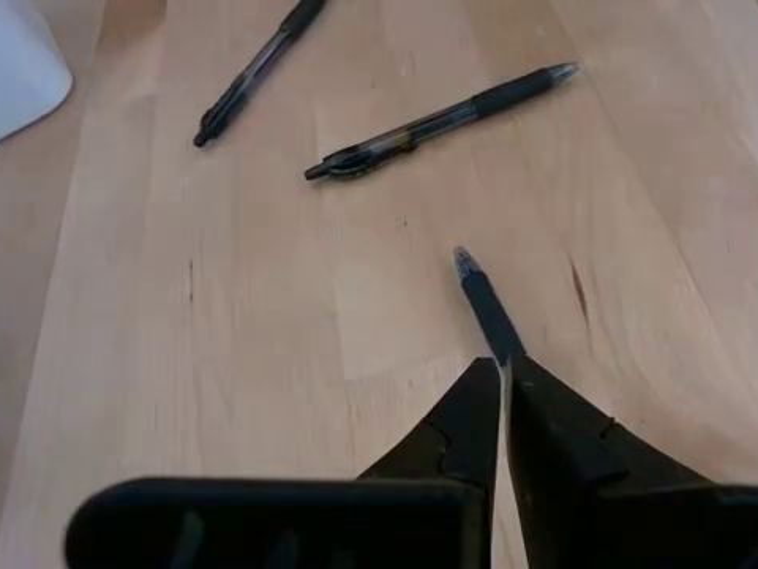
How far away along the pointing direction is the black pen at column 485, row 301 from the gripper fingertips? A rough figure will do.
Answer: 4 in in the pointing direction.
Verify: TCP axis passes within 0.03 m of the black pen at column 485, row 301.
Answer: yes
